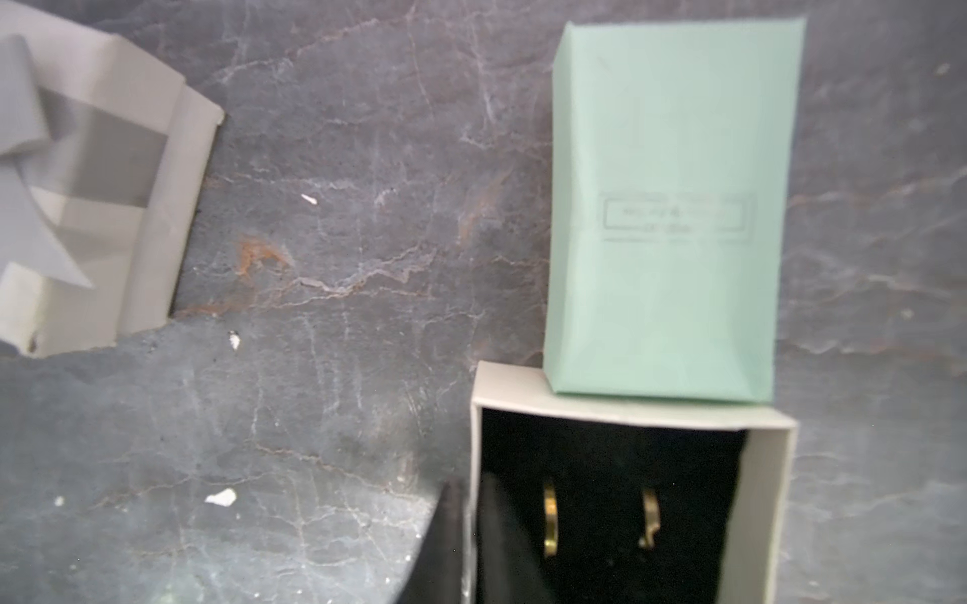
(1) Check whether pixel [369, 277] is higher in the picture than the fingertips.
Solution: Yes.
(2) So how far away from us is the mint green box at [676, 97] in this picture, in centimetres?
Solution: 7.6 cm from the camera.
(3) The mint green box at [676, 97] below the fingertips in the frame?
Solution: No.
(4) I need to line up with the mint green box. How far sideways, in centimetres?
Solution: Estimate: 4.5 cm to the right.
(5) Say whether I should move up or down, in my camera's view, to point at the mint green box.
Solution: In the picture, up.
